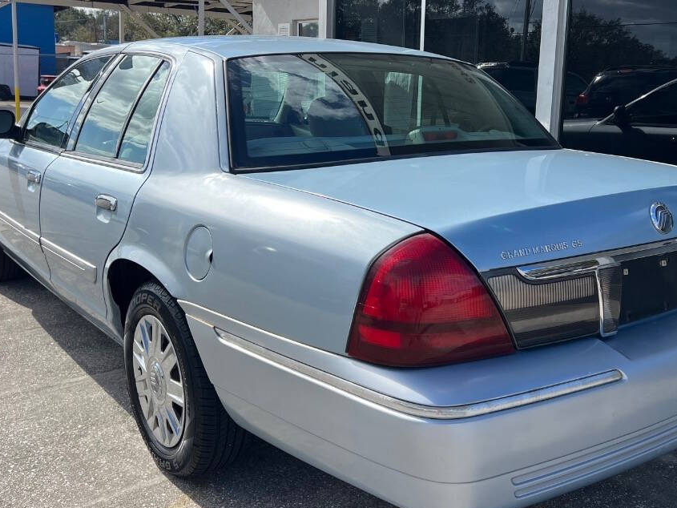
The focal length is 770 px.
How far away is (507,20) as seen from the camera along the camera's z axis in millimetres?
7125

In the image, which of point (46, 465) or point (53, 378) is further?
point (53, 378)

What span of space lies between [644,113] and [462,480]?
482cm

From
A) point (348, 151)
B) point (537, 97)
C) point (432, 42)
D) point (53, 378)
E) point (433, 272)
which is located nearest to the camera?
point (433, 272)

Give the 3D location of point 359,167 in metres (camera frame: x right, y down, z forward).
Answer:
(0.07, -0.30, 2.62)

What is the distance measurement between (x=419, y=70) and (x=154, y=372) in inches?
68.6

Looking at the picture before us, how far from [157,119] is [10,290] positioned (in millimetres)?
2911

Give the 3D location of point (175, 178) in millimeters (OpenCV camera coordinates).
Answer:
(-590, -278, 2849)

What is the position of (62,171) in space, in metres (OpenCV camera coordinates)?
(-1.29, -0.39, 3.72)

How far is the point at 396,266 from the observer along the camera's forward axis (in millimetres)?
1983

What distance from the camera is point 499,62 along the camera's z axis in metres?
7.31

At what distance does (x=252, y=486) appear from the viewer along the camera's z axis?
2.96m

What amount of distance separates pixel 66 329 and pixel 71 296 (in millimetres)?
1015

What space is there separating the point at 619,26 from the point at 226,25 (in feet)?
75.7

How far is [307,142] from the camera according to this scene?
2.78 metres

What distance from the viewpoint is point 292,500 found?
2868 mm

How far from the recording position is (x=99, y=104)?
12.2ft

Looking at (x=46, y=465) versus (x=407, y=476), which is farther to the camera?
(x=46, y=465)

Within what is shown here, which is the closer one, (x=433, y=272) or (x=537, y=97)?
(x=433, y=272)

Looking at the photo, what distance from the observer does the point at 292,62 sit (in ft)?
10.1

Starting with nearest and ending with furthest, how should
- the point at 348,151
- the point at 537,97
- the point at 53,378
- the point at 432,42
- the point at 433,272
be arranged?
the point at 433,272 → the point at 348,151 → the point at 53,378 → the point at 537,97 → the point at 432,42

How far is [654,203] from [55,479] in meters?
2.38

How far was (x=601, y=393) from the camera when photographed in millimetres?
2052
